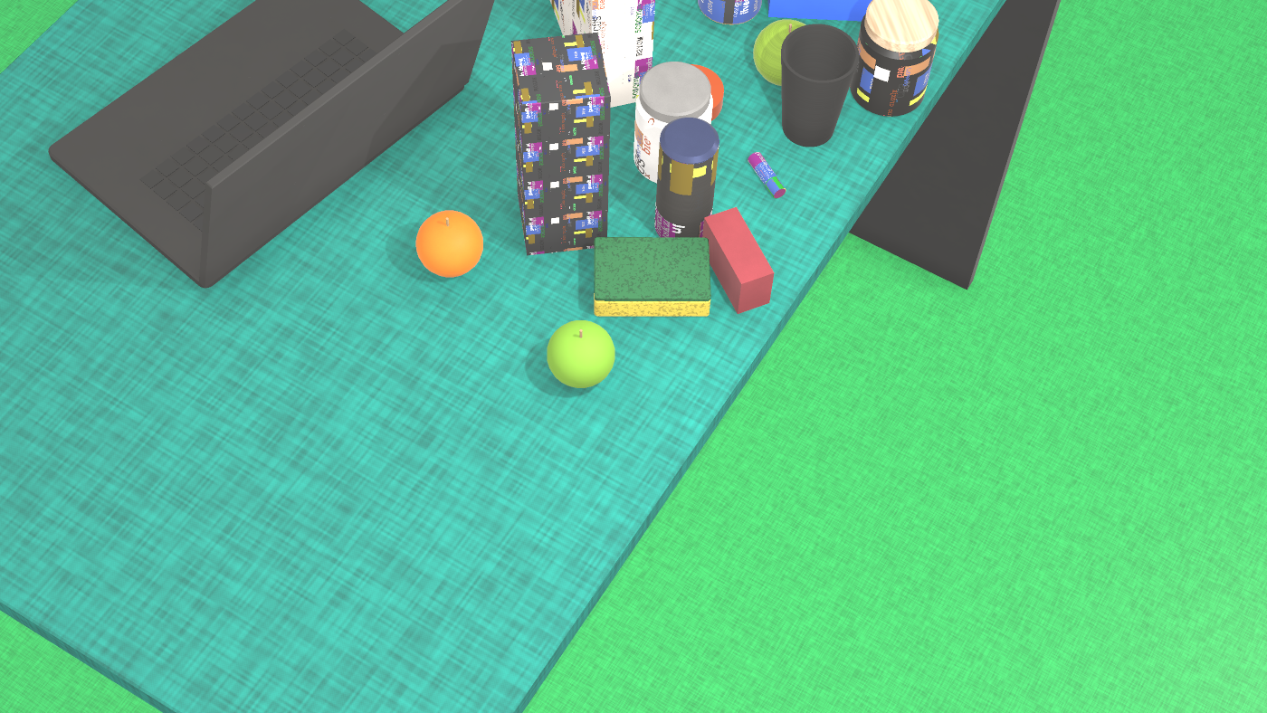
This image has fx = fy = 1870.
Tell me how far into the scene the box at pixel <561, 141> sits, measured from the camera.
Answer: about 1.61 m
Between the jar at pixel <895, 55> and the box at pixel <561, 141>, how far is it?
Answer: about 0.36 m
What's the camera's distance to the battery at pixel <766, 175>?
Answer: about 1.79 m
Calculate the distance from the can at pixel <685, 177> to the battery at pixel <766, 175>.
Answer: about 0.15 m
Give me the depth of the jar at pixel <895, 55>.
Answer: about 1.77 m
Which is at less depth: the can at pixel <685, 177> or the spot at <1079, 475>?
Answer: the can at pixel <685, 177>
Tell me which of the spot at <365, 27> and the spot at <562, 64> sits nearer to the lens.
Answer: the spot at <562, 64>
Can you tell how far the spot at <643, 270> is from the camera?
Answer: about 1.70 m
